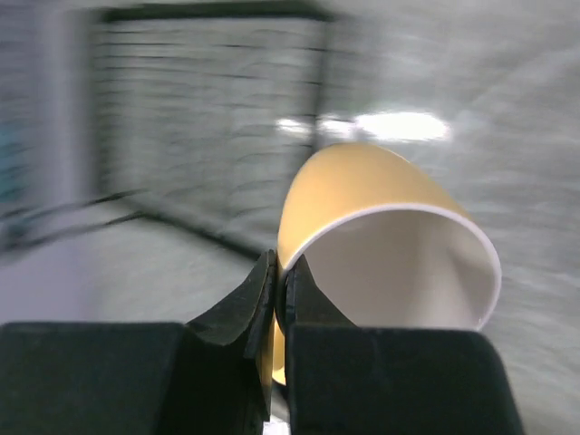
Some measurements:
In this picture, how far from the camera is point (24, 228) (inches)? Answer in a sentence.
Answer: Point (24, 228) sits 26.4in from the camera.
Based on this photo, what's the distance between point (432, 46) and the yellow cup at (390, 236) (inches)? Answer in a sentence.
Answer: The segment joining point (432, 46) and the yellow cup at (390, 236) has a length of 10.3in.
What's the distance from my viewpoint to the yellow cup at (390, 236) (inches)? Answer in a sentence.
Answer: The distance between the lens and the yellow cup at (390, 236) is 7.2in.
